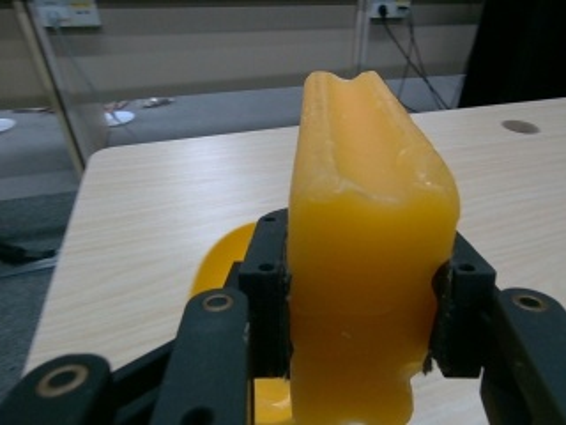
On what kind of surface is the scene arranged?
The scene is arranged on a light wood-grain tabletop.

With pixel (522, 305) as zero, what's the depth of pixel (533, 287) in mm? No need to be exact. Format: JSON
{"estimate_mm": 208}

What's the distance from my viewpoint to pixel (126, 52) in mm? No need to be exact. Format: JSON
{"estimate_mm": 1342}

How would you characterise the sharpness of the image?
Somewhat soft and slightly grainy

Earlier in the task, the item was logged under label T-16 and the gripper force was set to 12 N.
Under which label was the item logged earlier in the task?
T-16

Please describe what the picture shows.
A black robotic gripper holds a yellow-orange, translucent-looking block above a light wooden table, with a round yellow object partly visible behind it.

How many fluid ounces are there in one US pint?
16 fluid ounces

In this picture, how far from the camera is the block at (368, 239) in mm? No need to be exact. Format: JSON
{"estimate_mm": 70}

